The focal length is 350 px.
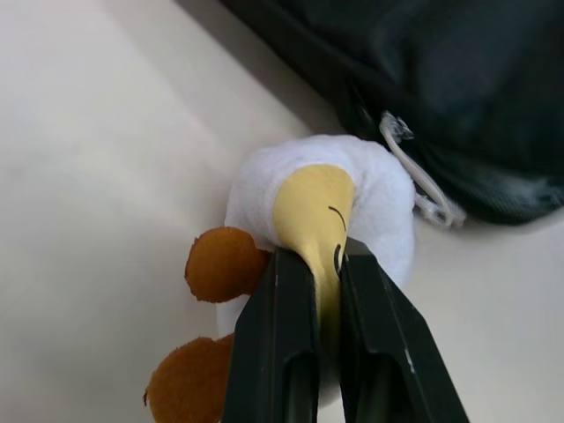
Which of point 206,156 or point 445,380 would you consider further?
point 206,156

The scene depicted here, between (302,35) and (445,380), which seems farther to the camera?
(302,35)

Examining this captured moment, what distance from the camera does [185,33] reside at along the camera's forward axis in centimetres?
18.2

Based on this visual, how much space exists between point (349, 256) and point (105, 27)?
178 millimetres

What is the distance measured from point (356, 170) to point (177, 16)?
0.482 feet

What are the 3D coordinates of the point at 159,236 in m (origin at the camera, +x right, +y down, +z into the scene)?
(-0.046, 0.010, 0.130)

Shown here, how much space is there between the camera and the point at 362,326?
0.06 meters

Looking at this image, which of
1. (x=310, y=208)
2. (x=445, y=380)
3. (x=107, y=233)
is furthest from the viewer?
(x=107, y=233)

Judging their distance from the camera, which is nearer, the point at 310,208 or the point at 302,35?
the point at 310,208

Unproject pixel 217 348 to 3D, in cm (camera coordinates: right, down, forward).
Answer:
(-1.5, 3.1, 7.8)

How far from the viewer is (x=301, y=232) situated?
0.247 feet

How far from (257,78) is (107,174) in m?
0.08

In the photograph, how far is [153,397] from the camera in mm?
76

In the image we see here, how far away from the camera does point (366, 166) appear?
0.357ft

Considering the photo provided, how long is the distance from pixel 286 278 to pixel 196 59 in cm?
14.5

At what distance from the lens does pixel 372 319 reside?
2.43 inches

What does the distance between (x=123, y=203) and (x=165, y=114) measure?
4.5cm

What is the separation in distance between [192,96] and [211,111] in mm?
12

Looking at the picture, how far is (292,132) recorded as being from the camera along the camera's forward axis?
0.16m

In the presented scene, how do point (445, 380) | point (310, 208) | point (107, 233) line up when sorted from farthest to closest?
1. point (107, 233)
2. point (310, 208)
3. point (445, 380)

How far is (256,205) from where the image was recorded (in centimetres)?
8.9

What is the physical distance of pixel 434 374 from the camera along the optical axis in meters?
0.06

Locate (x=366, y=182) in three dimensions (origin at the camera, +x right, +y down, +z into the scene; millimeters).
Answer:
(26, -9, 107)
